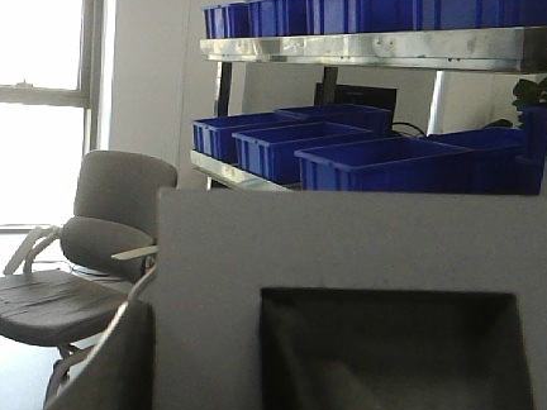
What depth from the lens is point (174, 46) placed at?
11.786 ft

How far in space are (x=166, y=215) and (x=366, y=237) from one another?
35 millimetres

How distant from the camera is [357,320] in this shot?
11.2cm

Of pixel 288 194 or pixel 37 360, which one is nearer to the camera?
pixel 288 194

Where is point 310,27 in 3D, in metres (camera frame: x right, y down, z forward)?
(0.121, -0.581, 2.058)

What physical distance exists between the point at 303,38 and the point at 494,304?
2.04m

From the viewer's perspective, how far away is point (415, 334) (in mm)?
116

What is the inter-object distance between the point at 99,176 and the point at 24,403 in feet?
2.63

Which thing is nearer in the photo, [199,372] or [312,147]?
[199,372]

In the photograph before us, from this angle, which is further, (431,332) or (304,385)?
(431,332)

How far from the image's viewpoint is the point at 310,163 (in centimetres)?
206.1

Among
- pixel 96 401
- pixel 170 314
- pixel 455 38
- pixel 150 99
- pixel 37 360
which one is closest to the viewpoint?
pixel 96 401

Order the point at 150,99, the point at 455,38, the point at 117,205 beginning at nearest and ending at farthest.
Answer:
the point at 455,38, the point at 117,205, the point at 150,99

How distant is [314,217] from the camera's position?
11.1 centimetres

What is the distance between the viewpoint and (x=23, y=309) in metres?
1.77

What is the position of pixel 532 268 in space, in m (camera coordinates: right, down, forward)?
(0.045, 0.011, 0.116)

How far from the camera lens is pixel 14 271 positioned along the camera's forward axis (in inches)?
79.84

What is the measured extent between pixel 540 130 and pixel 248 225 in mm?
1695

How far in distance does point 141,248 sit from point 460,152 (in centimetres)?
101.9

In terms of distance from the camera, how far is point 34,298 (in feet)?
6.07

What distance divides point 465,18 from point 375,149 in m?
0.72

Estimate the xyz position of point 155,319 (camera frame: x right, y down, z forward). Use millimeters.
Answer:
(-21, 21, 112)

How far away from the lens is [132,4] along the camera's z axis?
3.42 metres
